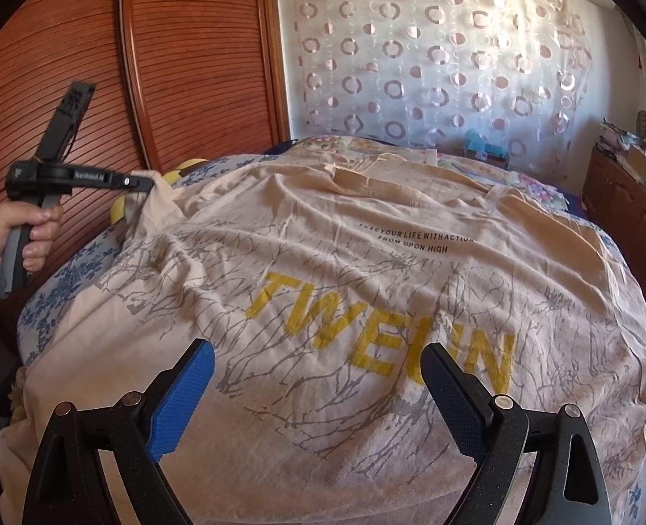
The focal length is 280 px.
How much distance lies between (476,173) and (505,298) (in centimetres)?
110.4

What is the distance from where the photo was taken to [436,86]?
1.504 meters

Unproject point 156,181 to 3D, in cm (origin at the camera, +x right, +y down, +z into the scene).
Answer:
(-21.2, -10.5, 29.5)

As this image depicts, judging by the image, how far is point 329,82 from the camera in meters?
1.803

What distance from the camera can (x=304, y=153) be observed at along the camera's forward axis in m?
1.192

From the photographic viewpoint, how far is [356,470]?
0.313ft

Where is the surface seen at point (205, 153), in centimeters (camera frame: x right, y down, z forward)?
(-44.1, -41.4, 91.9)

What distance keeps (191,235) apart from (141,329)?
0.119 metres

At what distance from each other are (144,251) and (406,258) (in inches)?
9.57

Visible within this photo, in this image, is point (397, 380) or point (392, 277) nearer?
point (397, 380)

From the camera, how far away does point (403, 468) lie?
93mm

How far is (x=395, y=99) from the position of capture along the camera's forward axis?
1.693m

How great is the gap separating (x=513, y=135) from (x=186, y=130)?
1953 millimetres

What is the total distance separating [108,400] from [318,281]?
17.0 centimetres

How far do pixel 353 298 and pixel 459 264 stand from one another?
90 mm

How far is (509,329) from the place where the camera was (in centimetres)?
14.3

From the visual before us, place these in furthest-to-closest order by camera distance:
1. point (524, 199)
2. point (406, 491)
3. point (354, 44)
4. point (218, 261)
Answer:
point (354, 44), point (524, 199), point (218, 261), point (406, 491)

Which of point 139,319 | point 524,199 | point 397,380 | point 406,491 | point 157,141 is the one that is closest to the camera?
point 406,491

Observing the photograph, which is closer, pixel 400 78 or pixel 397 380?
pixel 397 380

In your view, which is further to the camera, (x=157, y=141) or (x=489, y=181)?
(x=489, y=181)

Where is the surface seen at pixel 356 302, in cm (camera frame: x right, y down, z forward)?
(2.2, 2.7, 18.1)

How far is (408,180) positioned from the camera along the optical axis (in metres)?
0.330

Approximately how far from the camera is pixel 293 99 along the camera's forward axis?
79.05 inches
